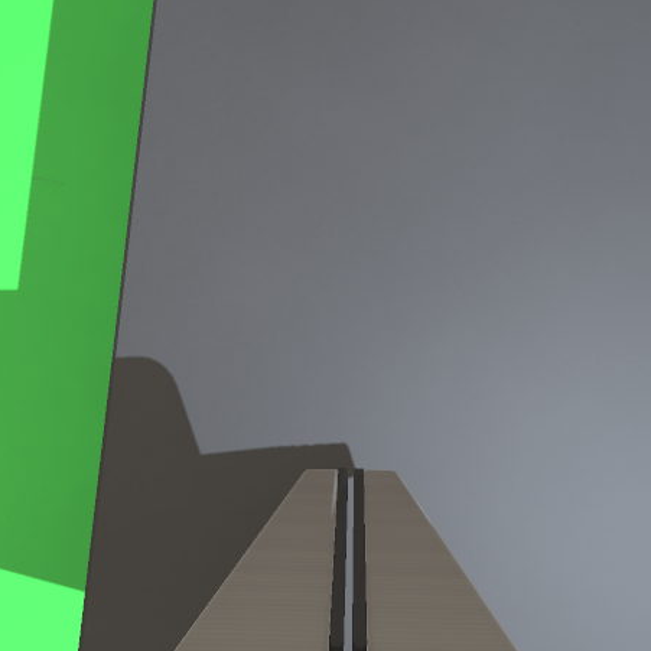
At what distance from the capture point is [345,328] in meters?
0.091

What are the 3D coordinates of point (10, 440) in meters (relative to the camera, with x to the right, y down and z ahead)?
(-0.076, 0.028, 0.131)

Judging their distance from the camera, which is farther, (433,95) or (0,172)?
(0,172)

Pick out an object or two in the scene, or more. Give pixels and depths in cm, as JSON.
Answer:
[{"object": "box", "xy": [448, 303], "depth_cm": 9.3}]

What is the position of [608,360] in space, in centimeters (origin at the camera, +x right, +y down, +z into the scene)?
(5.3, 0.6, 9.5)

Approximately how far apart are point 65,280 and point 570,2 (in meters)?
0.126

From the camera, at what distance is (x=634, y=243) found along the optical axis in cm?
9.7

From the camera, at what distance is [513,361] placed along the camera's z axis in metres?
0.093

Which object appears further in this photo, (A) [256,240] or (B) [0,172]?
(B) [0,172]

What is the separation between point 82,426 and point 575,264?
11.8cm

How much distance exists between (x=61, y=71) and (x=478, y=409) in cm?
13.0

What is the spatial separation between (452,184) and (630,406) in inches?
2.07

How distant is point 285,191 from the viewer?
0.299ft

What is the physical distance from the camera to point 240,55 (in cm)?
9.2

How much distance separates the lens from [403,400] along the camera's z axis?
91mm

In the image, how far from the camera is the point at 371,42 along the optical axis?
0.094m

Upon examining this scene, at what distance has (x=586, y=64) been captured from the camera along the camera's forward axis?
0.098 meters
